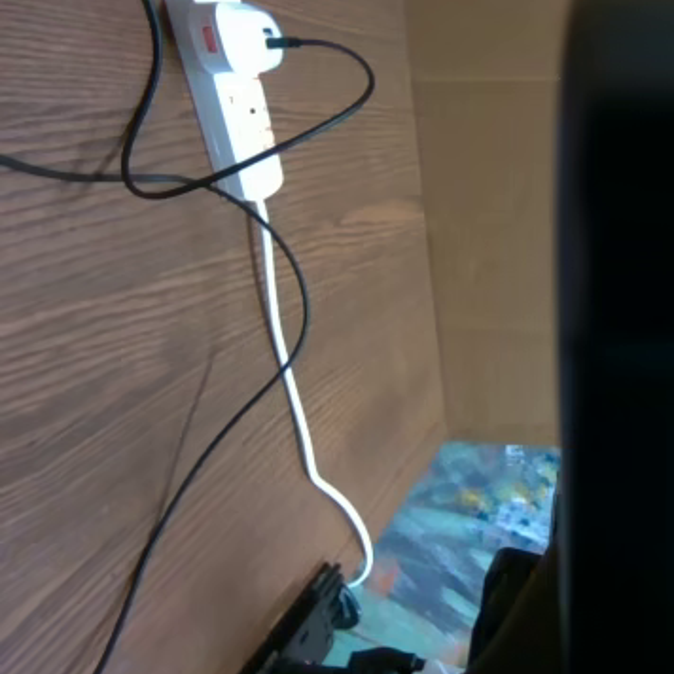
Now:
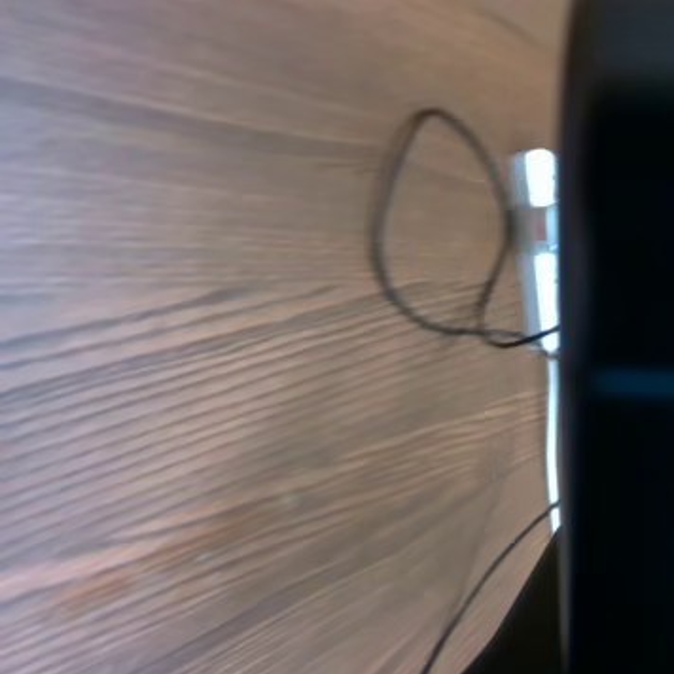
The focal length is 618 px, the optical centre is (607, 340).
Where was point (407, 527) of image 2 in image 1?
[51, 436]
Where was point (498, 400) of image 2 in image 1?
[183, 265]
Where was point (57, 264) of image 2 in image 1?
out of view
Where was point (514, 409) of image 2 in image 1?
[211, 276]
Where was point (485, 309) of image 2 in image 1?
[135, 146]
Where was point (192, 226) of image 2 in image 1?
out of view
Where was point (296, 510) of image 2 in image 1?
out of view
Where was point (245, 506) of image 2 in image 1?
out of view
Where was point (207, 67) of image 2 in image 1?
out of view
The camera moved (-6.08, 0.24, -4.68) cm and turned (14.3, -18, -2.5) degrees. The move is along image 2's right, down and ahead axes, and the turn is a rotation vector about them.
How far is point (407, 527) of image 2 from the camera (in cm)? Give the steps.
In image 1: (51, 436)
Lens distortion: too large to triangulate
Estimated depth ≈ 49.0 cm
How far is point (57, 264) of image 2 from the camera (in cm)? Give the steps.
In image 1: out of view, so can't triangulate
Estimated depth ≈ 27.8 cm
